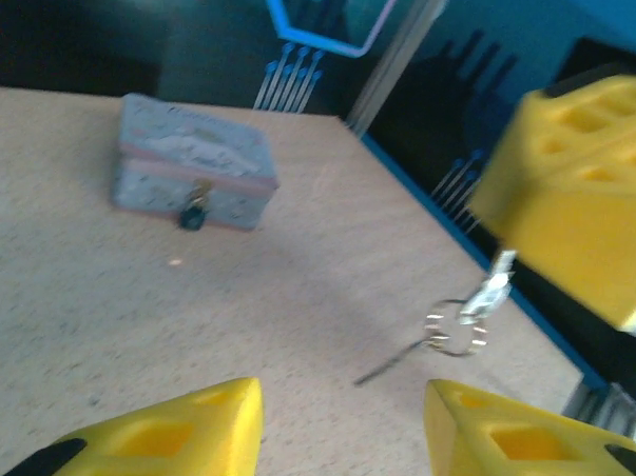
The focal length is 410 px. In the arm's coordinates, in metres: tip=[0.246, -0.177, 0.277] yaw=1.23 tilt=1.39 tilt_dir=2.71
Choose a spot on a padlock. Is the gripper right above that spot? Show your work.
Padlock: pixel (193, 216)
Spot straight below the gripper: below the image
Error right in the image ≈ -0.069 m
Error up in the image ≈ 0.333 m
Image right, in the arm's axes = (cos(yaw), sin(yaw)) = (cos(1.23), sin(1.23)) = (0.334, 0.942)
Image up, in the arm's axes = (-sin(yaw), cos(yaw)) = (-0.942, 0.334)
Move = error right × image right + error up × image up = -0.069 × (0.334, 0.942) + 0.333 × (-0.942, 0.334) = (-0.337, 0.046) m
Target = tip + move = (0.246, -0.177) + (-0.337, 0.046) = (-0.091, -0.131) m
Length of the move = √((-0.337)² + 0.046²) = 0.340 m
Lined up (within 0.02 m)? 0.340 ≥ 0.02, so no
